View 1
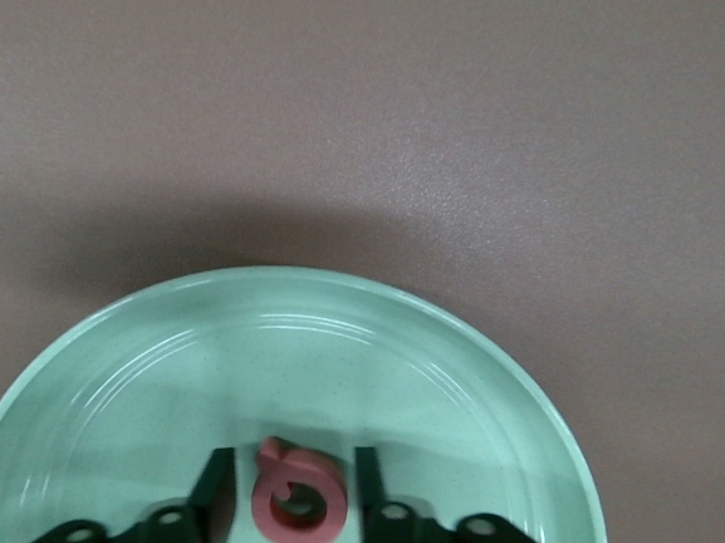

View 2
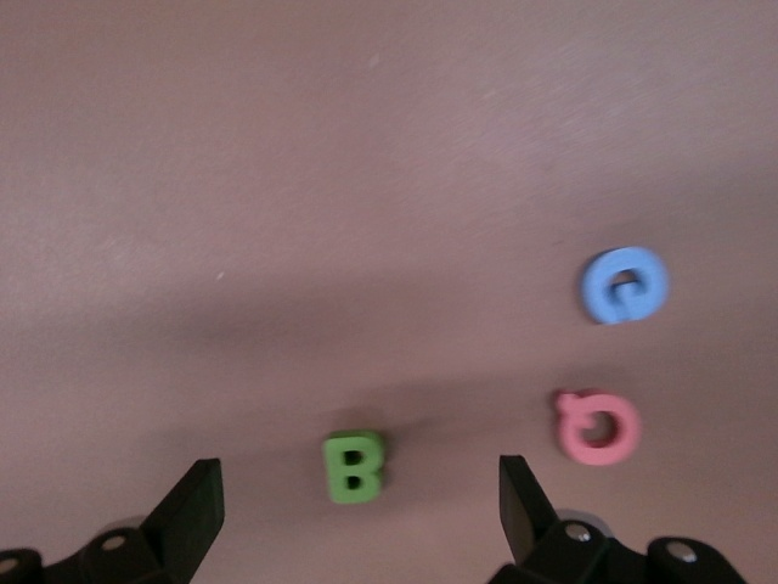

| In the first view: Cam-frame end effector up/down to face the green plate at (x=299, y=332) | up |
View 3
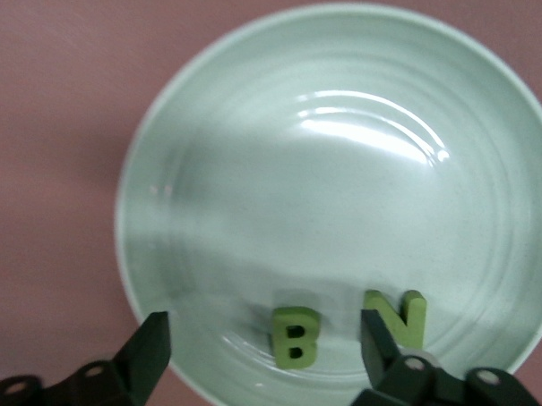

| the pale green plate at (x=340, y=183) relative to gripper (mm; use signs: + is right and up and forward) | (36, 63, 11) |
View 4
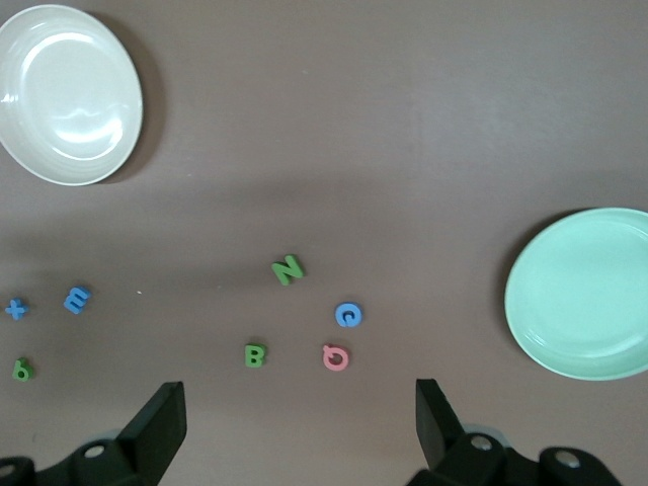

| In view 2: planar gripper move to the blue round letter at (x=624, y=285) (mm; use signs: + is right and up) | (106, 60) |
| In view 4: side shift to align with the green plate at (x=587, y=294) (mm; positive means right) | 312 |
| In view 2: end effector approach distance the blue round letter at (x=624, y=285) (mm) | 33 |
